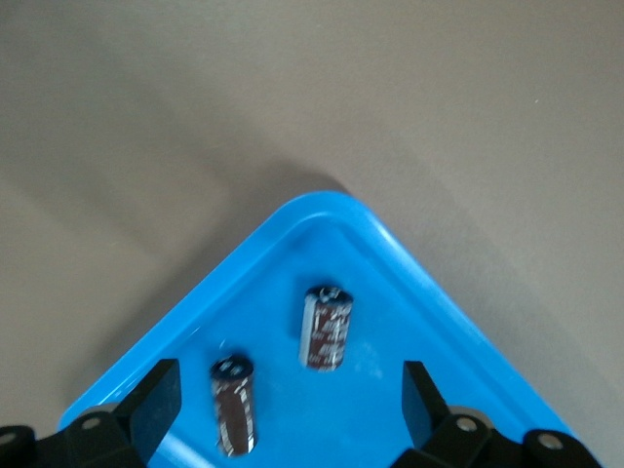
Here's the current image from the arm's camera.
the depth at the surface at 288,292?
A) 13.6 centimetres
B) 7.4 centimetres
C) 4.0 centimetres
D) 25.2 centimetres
D)
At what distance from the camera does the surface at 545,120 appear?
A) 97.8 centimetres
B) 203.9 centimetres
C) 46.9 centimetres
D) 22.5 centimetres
D)
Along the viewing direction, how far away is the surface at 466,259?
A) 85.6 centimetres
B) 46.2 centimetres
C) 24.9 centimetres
C)
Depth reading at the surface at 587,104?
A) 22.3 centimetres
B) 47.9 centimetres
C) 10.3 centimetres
A)
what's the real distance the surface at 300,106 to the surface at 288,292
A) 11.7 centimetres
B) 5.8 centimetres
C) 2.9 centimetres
A)
